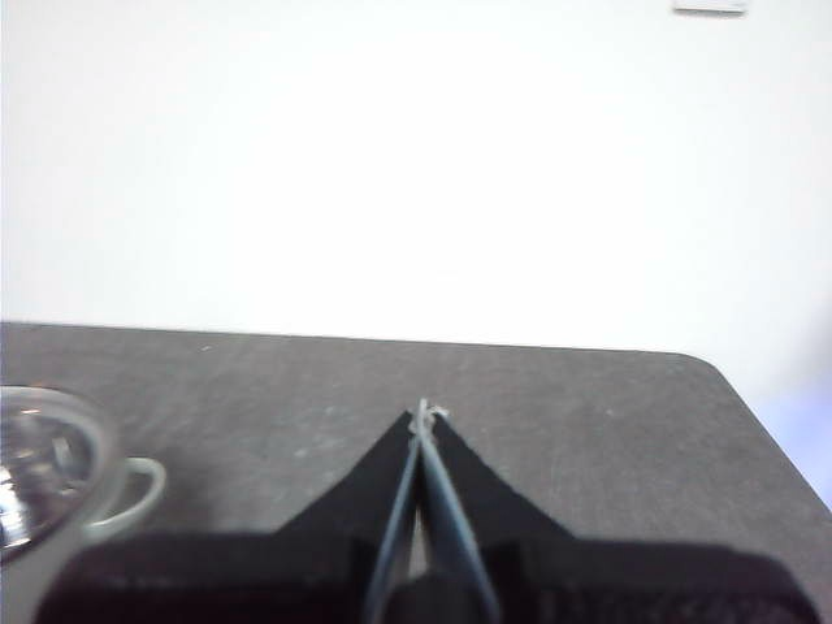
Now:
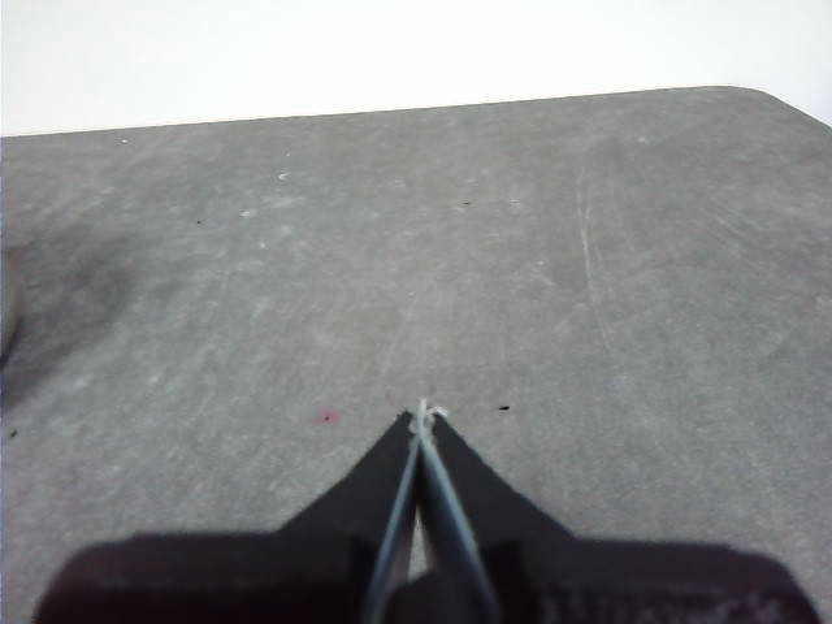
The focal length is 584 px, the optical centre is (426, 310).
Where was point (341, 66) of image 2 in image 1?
[384, 306]
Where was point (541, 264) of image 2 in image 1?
hidden
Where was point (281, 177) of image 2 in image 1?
[329, 412]
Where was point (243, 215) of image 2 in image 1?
[299, 454]
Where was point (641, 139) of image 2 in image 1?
[612, 410]
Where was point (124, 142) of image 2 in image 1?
[206, 349]
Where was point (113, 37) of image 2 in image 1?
[212, 268]
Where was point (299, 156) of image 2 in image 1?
[344, 388]
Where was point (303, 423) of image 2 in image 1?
out of view
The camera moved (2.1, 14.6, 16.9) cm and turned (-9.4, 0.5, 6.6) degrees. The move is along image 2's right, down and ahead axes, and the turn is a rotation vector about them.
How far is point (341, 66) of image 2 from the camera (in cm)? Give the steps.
In image 1: (384, 306)
Lens distortion: small
Corrected for the turn = (384, 306) rotated by (9.4, -0.5, -6.6) degrees = (372, 215)
Shift in y = 215 - 66 = 149 px
Pixels from centre = 215 - 310 = -95 px
Depth = (focal length × move down - pixels from centre × move ahead) / shift = (584 × 14.6 - (-95) × 16.9) / 149 = (8526.4 - (-1605.5)) / 149 = 10131.9 / 149 = 68.0 cm
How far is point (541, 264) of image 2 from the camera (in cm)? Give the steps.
In image 1: hidden, so can't triangulate
Depth ≈ 40.1 cm
